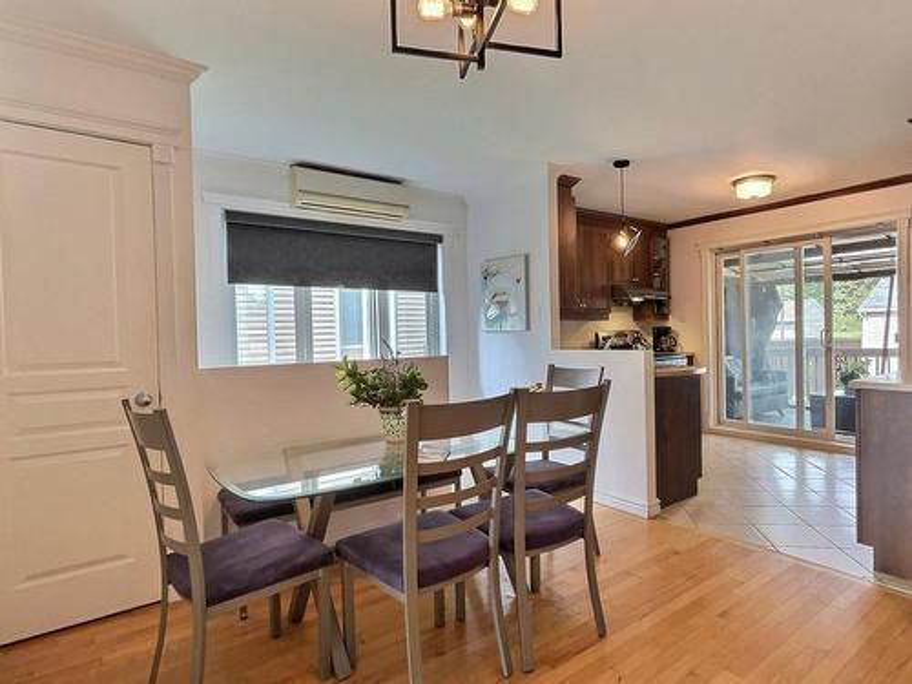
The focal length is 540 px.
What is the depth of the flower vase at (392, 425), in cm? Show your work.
Endpoints: (392, 407), (392, 443)
Actual span ~ 16.1 cm
Apparent span = 443 - 407 = 36 px
Depth = focal length * actual span / apparent span = 540 * 16.1 / 36 = 241.5 cm
